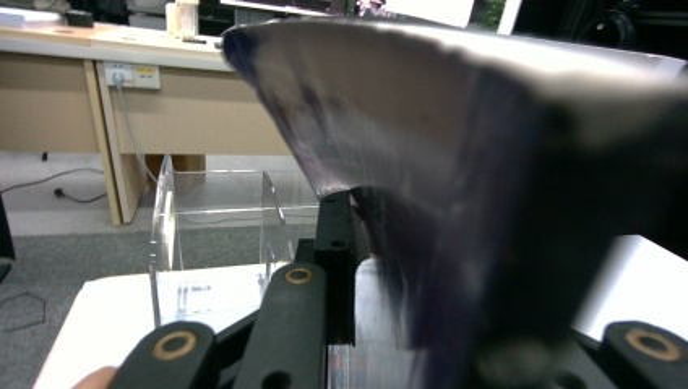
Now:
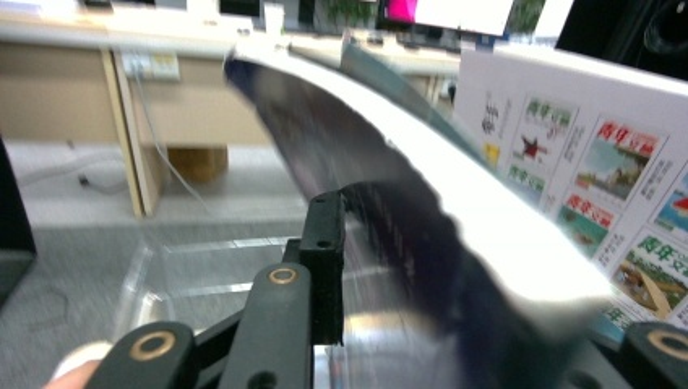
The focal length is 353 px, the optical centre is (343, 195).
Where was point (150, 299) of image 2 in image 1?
[171, 196]
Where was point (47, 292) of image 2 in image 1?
[24, 296]
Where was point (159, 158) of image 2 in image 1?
[138, 167]
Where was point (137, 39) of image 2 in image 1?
[119, 51]
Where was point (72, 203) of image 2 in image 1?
[47, 213]
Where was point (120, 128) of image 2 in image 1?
[101, 136]
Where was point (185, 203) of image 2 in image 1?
hidden
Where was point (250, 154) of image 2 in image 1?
[227, 166]
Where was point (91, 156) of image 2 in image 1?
[66, 169]
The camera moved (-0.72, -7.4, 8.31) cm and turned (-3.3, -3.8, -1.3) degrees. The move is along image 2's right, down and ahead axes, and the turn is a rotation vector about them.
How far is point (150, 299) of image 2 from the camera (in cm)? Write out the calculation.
In image 1: (171, 196)
Lens distortion: small
With the camera's turn undone = (171, 196) rotated by (3.3, 3.8, 1.3) degrees = (199, 172)
Shift in y = 172 - 299 = -127 px
Pixels from centre = 172 - 195 = -23 px
Depth = (focal length * move down - pixels from centre * move ahead) / shift = (353 * (-7.4) - (-23) * 8.31) / (-127) = (-2612.2 - (-191.13)) / (-127) = -2421.07 / (-127) = 19.1 cm
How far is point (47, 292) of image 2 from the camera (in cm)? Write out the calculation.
In image 1: (24, 296)
Lens distortion: small
With the camera's turn undone = (24, 296) rotated by (3.3, 3.8, 1.3) degrees = (66, 263)
Shift in y = 263 - 292 = -29 px
Pixels from centre = 263 - 195 = 68 px
Depth = (focal length * move down - pixels from centre * move ahead) / shift = (353 * (-7.4) - 68 * 8.31) / (-29) = (-2612.2 - 565.08) / (-29) = -3177.28 / (-29) = 109.6 cm
